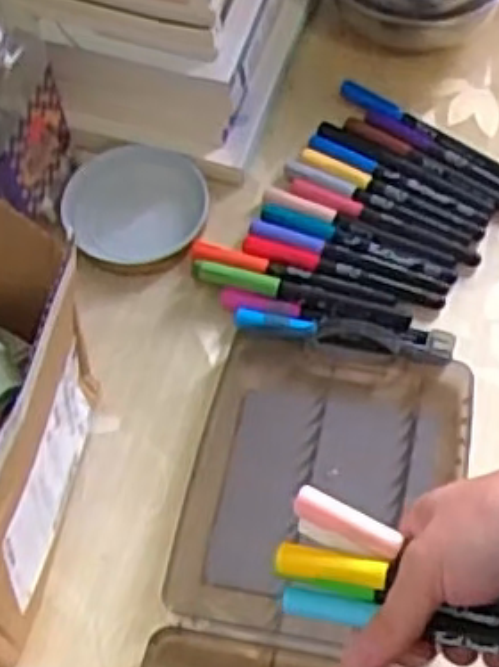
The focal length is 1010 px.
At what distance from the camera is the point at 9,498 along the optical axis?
1.462ft

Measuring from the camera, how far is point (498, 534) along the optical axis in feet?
1.25

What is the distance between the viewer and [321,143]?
0.69 metres

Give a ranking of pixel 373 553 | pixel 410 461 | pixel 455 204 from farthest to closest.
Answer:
1. pixel 455 204
2. pixel 410 461
3. pixel 373 553

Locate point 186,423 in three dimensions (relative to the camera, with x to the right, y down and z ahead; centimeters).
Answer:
(-3.7, 5.4, 59.9)

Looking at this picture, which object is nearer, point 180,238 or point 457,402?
point 457,402

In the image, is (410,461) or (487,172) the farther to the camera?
(487,172)

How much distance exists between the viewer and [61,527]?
55.9cm

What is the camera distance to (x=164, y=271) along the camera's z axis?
2.139ft

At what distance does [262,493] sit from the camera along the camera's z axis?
57.2 cm

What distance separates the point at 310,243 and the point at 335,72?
6.06 inches

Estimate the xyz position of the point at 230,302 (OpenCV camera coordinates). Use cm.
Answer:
(-1.1, -1.9, 62.9)

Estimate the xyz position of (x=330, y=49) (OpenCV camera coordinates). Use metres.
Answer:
(0.060, -0.205, 0.746)

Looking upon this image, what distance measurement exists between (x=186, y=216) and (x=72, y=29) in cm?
13.6

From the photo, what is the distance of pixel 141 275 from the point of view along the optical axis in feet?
2.13

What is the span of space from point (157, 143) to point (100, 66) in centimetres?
6.5

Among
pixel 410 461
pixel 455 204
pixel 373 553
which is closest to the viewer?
pixel 373 553

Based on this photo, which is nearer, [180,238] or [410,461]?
[410,461]

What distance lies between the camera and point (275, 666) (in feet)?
1.71

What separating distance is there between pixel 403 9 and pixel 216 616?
411 millimetres

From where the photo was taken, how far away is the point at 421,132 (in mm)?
692

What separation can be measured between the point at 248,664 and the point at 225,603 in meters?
0.03

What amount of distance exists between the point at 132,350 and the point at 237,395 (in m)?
0.08
